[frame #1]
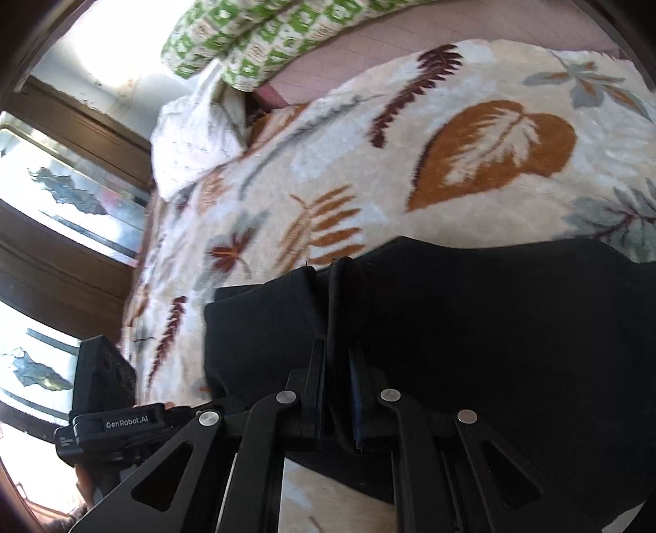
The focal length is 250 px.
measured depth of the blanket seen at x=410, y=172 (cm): 18.5
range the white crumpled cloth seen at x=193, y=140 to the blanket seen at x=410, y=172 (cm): 47.2
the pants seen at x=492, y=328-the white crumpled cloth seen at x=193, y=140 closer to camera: pants
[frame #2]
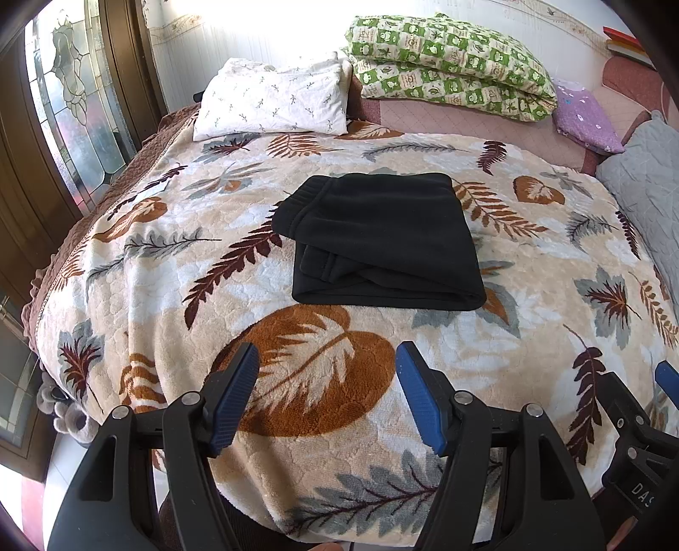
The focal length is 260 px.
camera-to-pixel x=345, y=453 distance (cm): 14.6
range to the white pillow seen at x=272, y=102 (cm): 48.6
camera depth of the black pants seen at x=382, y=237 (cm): 21.3
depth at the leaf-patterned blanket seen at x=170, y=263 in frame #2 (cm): 27.2
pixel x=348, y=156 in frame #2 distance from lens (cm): 44.7
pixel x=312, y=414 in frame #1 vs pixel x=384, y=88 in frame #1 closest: pixel x=312, y=414 in frame #1
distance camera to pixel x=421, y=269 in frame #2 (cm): 19.9
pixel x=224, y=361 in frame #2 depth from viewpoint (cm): 18.8
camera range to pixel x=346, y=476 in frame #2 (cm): 13.6
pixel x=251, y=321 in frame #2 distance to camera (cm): 21.4
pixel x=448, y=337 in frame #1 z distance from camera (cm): 11.5
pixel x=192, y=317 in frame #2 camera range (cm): 21.7
